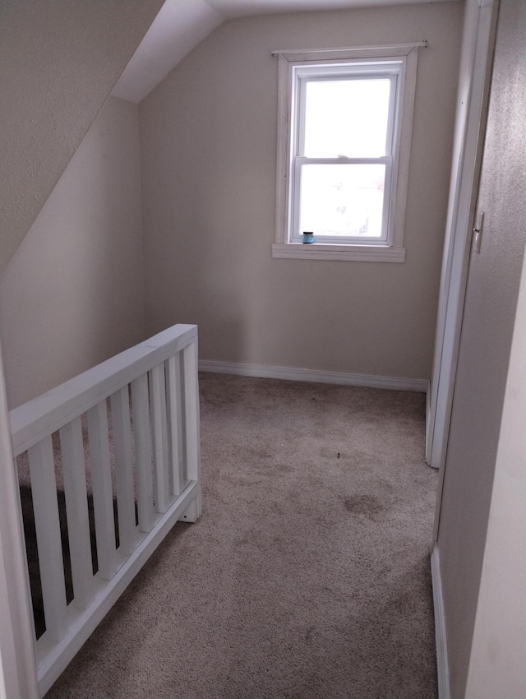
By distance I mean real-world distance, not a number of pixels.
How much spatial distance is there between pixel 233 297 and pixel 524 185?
119 inches

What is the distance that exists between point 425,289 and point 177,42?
2.18m

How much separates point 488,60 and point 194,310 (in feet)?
9.20

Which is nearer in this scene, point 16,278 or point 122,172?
point 16,278

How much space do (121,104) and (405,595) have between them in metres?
3.28

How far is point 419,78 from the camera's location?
3.15 m

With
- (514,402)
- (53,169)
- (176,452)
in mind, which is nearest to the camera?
(514,402)

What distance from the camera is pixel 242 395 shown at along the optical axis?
3.49m

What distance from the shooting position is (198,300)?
3883 millimetres

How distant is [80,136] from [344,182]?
8.79ft

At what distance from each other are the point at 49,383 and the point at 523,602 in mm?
2763

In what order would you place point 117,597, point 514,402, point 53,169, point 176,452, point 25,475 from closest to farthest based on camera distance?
point 514,402 < point 53,169 < point 117,597 < point 176,452 < point 25,475

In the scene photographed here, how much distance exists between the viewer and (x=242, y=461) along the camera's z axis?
259 centimetres

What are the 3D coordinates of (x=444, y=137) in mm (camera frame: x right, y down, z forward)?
(1086, -1268, 3193)

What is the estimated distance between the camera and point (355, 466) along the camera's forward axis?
2.56 metres

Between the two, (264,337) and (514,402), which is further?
(264,337)

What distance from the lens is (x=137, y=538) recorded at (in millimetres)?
1701

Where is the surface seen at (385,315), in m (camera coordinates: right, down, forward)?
(0.82, -0.23, 3.57)

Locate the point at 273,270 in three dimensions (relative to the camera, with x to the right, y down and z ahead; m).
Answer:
(0.07, -0.54, 3.69)

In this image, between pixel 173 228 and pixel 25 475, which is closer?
pixel 25 475

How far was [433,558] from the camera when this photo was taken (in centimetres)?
182

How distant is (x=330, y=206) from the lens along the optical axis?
11.8ft

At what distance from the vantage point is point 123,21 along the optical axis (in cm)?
105
